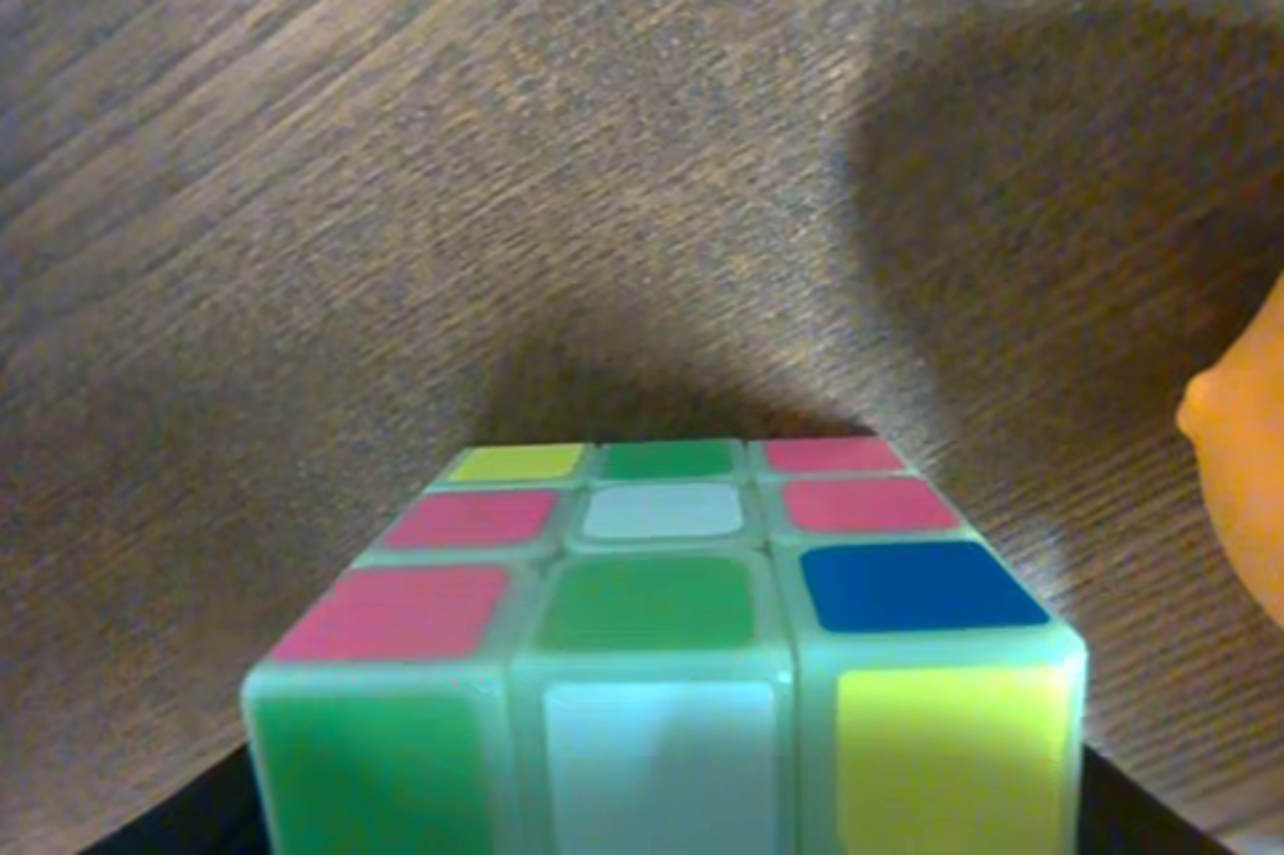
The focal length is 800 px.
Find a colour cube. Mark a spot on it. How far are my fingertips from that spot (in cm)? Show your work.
Where the fingertips would meet: at (641, 702), depth ≈ 9.5 cm
Colour cube: at (691, 646), depth ≈ 5.4 cm
Forward = object depth - fingertip depth = 5.4 - 9.5 = -4.1 cm
Right of the fingertips ≈ 0.3 cm
Down from the fingertips ≈ -1.9 cm
Distance = √(forward² + right² + down²) = √((-4.1)² + 0.3² + (-1.9)²) = 4.5 cm
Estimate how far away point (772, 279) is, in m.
0.10
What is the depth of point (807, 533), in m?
0.07
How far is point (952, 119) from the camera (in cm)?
9.6
